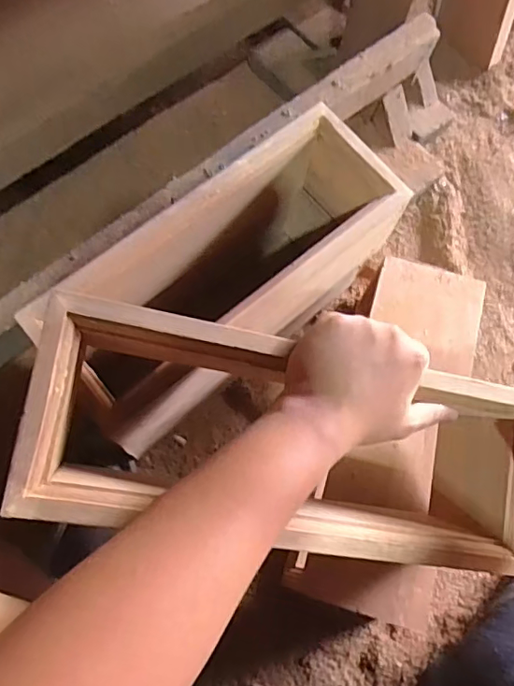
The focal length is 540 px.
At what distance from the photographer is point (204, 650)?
0.295 m

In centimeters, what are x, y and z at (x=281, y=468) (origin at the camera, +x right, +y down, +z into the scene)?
(1.5, 7.8, 33.9)

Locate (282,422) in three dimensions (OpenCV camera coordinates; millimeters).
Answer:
(17, 53, 358)

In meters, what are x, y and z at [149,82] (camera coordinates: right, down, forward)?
(-0.131, -0.316, 0.661)

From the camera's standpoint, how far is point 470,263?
0.815m

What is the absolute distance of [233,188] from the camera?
1.812 ft

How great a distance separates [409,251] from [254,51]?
0.391m

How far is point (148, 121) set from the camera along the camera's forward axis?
2.703 feet

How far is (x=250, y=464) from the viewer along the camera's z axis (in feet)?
1.096

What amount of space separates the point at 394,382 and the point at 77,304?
0.723 feet

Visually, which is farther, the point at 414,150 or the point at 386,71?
the point at 414,150

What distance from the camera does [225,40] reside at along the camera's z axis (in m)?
0.694

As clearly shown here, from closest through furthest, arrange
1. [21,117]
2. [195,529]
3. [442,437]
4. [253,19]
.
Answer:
1. [195,529]
2. [442,437]
3. [21,117]
4. [253,19]

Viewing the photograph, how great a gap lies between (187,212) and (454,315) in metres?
0.328

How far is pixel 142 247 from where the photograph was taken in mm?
514

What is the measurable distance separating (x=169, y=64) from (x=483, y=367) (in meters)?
0.579

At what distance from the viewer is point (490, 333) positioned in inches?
30.97

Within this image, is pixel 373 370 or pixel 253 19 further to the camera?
pixel 253 19

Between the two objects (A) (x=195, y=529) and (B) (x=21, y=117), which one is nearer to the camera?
(A) (x=195, y=529)

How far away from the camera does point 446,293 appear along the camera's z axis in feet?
2.100

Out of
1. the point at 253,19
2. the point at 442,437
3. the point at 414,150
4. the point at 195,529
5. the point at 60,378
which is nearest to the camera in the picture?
the point at 195,529

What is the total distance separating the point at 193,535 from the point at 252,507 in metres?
0.039

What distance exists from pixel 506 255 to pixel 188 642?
73.5cm
